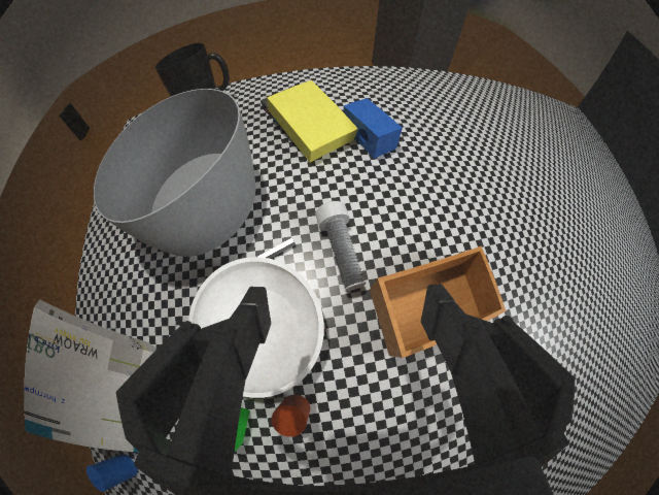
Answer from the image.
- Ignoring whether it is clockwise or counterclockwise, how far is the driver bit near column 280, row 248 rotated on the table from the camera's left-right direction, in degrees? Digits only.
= 31
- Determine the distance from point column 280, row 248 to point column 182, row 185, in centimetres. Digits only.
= 16.7
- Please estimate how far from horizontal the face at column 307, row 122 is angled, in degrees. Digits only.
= 13
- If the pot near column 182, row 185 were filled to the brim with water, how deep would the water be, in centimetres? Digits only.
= 9.9
